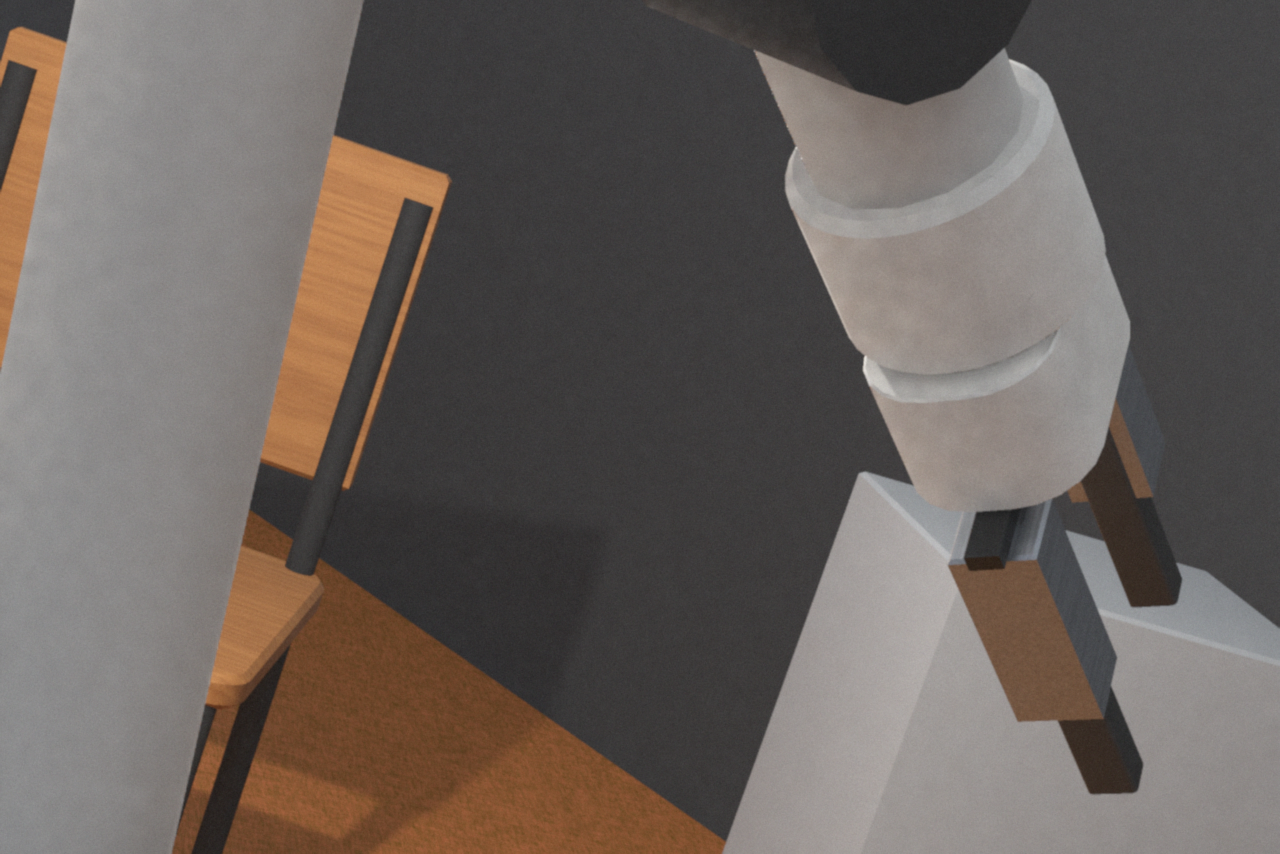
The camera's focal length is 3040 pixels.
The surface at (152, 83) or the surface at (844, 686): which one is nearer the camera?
the surface at (152, 83)
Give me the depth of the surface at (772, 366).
roughly 405 cm
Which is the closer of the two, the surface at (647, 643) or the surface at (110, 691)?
the surface at (110, 691)
